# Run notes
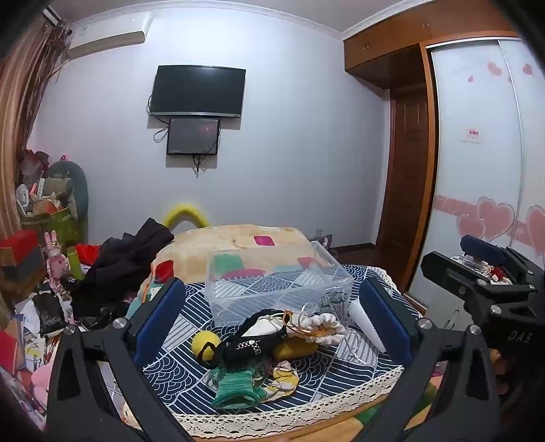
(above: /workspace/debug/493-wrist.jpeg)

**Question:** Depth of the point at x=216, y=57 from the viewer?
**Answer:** Looks like 1.3 m.

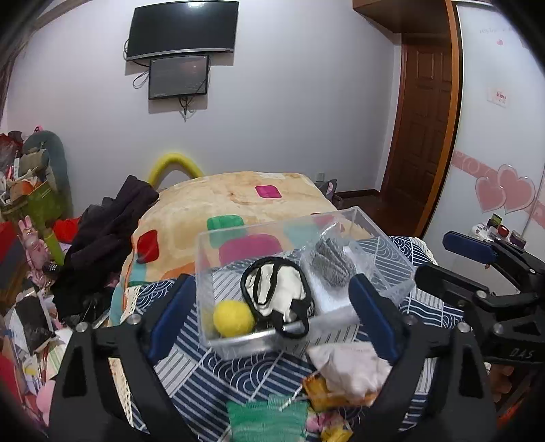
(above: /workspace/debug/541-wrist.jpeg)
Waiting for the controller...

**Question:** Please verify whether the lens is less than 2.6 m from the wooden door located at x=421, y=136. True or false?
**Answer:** true

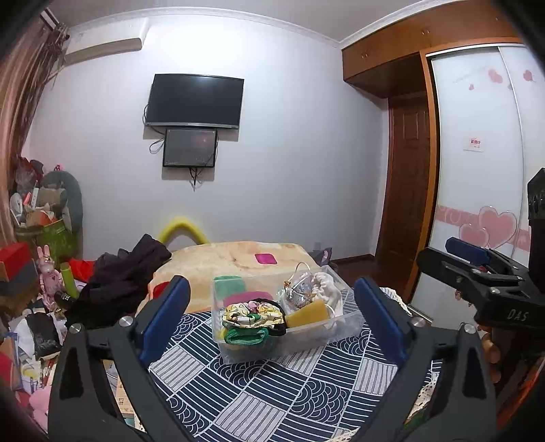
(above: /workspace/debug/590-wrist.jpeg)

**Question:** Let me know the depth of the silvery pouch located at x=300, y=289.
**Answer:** 0.4 m from the camera.

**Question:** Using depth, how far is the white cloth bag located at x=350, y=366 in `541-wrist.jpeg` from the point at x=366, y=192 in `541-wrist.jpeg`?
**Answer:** Around 2.4 m, point to point.

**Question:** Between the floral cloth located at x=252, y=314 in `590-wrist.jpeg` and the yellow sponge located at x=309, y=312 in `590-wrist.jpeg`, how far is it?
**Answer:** That's roughly 0.1 m.

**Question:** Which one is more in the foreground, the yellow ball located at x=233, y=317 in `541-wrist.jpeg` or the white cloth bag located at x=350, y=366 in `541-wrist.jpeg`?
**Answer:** The white cloth bag, by the look of it.

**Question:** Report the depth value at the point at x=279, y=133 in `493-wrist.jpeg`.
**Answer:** Maybe 1.7 m.

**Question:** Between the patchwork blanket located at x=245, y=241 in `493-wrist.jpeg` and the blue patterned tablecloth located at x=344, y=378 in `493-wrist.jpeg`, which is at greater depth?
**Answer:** Farther: the patchwork blanket

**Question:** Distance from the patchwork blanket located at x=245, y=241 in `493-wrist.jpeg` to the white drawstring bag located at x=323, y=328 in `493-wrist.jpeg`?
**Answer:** Approximately 0.7 m.

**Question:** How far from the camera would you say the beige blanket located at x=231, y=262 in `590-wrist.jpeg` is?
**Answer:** Maybe 0.8 m.

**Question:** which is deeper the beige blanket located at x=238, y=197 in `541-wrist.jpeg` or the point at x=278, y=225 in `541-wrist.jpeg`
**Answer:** The beige blanket located at x=238, y=197 in `541-wrist.jpeg` is further.

